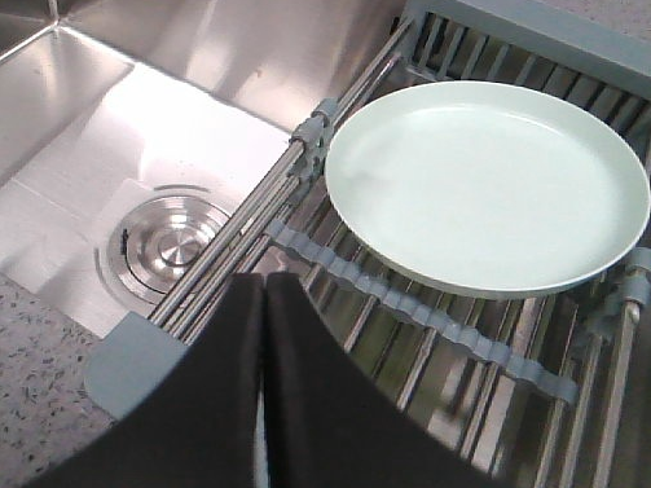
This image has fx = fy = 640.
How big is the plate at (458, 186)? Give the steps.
Physical size ≈ 16.7 cm
Edge pixels: (325, 170), (650, 210)
Apparent size = √((650 - 325)² + (210 - 170)²) = 327 px
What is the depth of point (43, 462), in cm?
20.8
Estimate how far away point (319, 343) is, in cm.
9.0
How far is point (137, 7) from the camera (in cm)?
61.7
